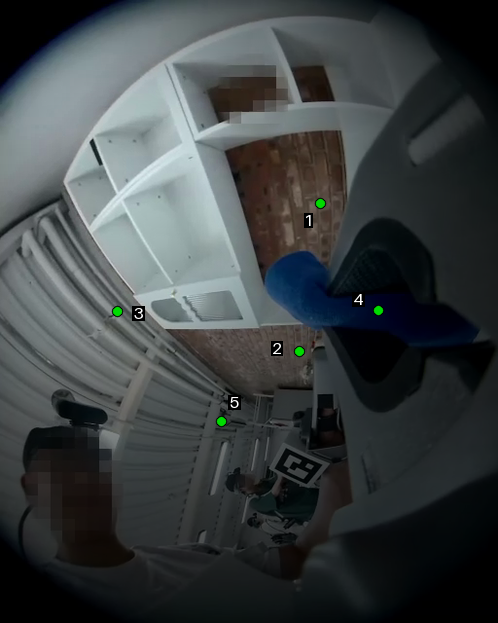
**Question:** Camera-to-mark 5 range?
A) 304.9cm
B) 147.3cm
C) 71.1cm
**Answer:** A

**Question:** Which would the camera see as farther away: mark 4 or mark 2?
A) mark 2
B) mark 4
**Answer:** A

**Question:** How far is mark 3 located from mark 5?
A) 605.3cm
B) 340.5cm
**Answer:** B

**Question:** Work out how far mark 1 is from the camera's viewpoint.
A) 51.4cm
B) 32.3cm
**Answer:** A

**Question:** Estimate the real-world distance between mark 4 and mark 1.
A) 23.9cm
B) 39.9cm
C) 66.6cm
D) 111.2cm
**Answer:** C

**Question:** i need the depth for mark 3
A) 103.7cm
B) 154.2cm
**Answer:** A

